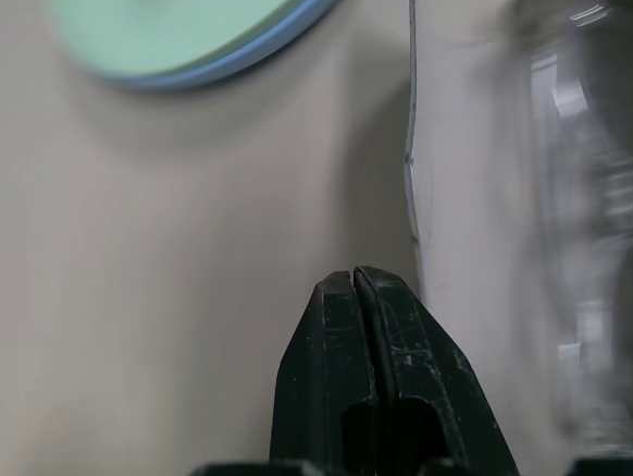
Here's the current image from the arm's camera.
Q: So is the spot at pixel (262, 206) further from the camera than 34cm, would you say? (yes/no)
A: No.
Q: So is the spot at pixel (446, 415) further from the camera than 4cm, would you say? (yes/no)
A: Yes.
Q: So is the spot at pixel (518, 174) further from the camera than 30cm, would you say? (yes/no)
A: No.
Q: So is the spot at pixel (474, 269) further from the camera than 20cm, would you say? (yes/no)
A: No.
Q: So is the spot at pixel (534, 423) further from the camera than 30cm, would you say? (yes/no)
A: No.
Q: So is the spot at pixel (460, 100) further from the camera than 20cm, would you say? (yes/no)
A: No.
